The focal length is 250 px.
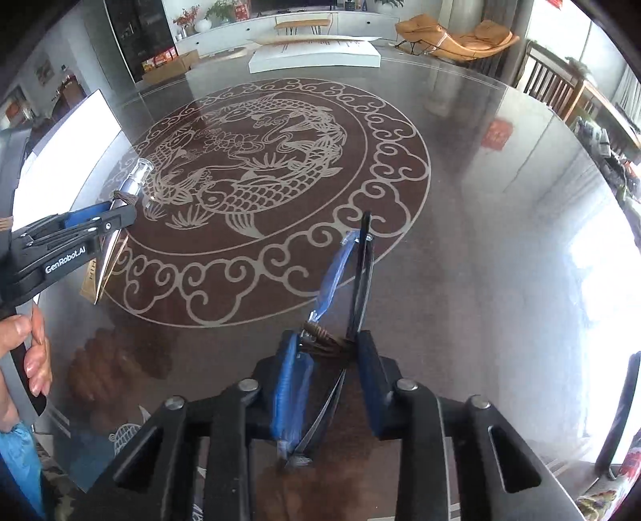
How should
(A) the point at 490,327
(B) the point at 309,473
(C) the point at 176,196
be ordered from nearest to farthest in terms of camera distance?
1. (B) the point at 309,473
2. (A) the point at 490,327
3. (C) the point at 176,196

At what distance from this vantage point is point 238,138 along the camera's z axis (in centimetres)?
20.4

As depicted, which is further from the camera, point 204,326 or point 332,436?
point 204,326

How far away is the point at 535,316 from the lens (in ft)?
0.42

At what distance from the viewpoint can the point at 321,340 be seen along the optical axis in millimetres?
125

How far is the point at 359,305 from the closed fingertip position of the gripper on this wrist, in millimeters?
29

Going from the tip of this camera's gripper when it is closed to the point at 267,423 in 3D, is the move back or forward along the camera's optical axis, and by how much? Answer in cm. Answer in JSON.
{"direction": "back", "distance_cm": 6.4}

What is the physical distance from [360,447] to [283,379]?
66 mm

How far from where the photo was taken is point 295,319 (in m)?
0.14

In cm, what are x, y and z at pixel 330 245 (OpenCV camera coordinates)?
(0.4, -1.9, 15.4)

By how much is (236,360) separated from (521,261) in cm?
21.0

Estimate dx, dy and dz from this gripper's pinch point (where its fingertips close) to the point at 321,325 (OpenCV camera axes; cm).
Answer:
(-0.3, -0.9, 0.5)

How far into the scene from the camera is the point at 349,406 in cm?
11.7

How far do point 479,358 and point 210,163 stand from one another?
0.26 metres

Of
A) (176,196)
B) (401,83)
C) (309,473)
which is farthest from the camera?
(401,83)

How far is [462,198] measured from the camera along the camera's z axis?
0.17 metres

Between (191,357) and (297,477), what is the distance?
0.09 meters

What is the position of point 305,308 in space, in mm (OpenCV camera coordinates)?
(-10, 19, 138)

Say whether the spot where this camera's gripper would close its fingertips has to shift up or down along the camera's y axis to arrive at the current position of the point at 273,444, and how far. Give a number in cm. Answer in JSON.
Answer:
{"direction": "down", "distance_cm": 5.4}

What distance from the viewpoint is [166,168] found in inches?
7.68

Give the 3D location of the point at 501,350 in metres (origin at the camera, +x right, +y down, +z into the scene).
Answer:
(0.113, 0.048, 0.123)

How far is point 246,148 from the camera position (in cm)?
19.5

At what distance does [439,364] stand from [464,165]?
0.18 metres

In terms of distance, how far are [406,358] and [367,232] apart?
0.260ft

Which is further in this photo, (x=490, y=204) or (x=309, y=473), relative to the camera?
(x=490, y=204)

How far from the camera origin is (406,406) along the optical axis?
0.07 meters

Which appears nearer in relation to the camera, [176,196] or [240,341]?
[240,341]
